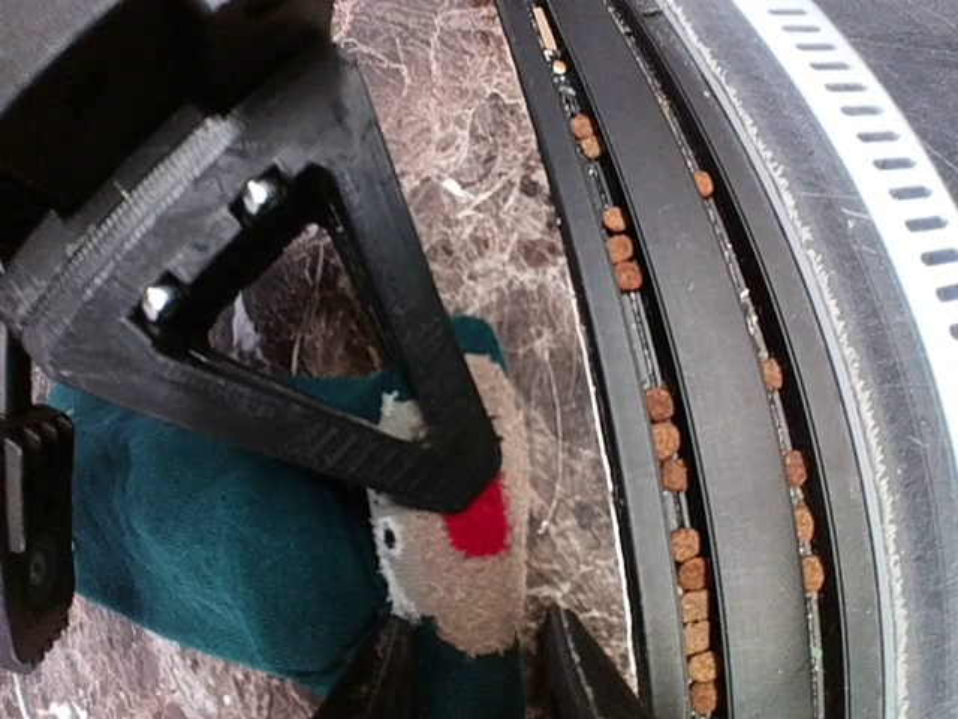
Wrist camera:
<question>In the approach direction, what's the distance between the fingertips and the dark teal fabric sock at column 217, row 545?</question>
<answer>0.8 in from the fingertips.</answer>
